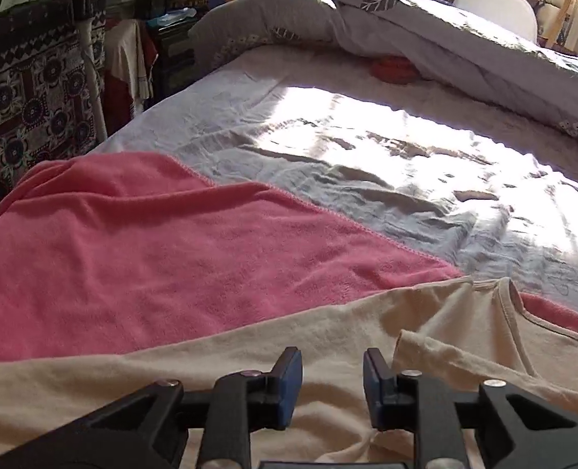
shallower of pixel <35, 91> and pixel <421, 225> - Pixel <421, 225>.
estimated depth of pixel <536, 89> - 63 cm.
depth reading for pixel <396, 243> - 35 cm.
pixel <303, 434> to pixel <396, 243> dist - 20 cm.
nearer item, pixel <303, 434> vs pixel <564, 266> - Pixel <303, 434>.
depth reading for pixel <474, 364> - 23 cm.
